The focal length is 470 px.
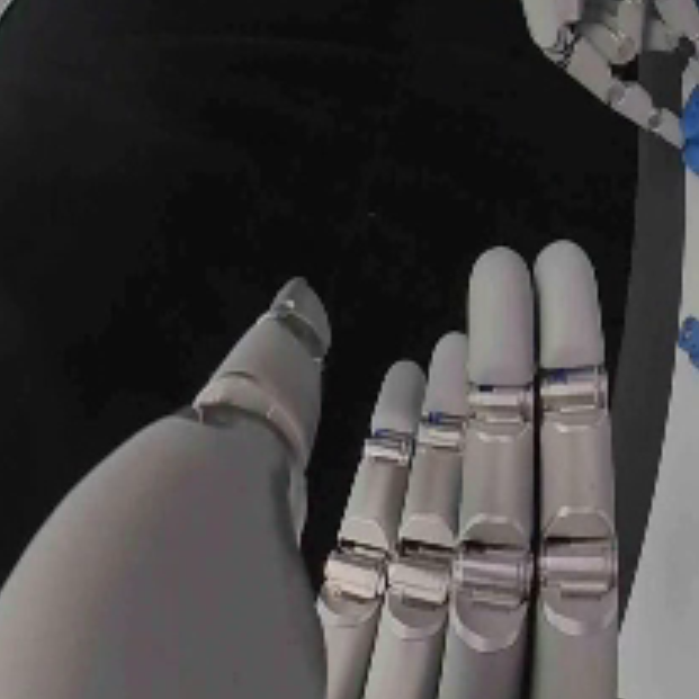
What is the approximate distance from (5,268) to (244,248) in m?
0.480

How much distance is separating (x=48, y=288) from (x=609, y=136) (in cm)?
96.4

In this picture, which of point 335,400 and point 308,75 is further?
point 308,75

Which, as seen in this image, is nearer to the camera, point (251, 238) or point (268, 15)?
point (251, 238)

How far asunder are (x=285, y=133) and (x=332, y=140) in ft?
0.261

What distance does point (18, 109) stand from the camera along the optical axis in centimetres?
85.5

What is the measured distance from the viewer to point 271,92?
776mm

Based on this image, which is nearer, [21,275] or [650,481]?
[650,481]

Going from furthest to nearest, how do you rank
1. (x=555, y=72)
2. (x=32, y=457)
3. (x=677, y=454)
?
1. (x=555, y=72)
2. (x=32, y=457)
3. (x=677, y=454)

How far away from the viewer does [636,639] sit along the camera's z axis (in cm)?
18.7

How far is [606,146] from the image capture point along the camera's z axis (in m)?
0.697

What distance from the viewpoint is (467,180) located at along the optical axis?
0.693 meters

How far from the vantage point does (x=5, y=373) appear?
638mm

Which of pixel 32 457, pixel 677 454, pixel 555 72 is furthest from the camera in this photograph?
pixel 555 72

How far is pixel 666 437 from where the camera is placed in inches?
8.98

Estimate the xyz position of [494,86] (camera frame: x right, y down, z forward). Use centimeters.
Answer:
(25.4, -36.5, 74.8)

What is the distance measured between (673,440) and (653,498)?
2.7cm

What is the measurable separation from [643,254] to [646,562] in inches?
8.05

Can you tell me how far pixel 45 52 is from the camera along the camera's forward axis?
36.03 inches

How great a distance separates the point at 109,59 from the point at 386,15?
1.893ft

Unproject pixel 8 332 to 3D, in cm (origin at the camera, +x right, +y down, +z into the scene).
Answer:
(-58.7, -5.1, 66.2)

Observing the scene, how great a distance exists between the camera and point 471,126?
2.376ft

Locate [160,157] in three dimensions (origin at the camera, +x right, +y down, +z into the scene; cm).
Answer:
(-31.8, -28.4, 75.0)
